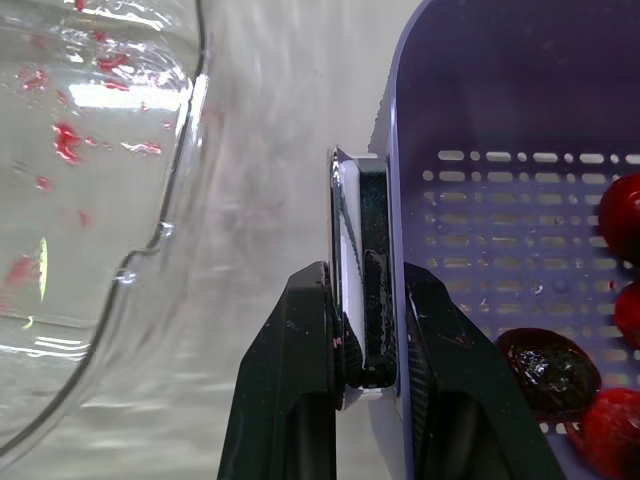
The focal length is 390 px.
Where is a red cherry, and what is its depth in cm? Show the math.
Position in the image: (618, 217)
Edges: (619, 179), (619, 256)
Size in the image = 256 - 179 = 77 px
Actual size ≈ 2.8 cm
Distance from the camera = focal length * actual size / size in the image = 390 * 2.8 / 77 = 14.2 cm
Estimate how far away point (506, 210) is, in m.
0.144
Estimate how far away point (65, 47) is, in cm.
14.7
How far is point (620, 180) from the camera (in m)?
0.142
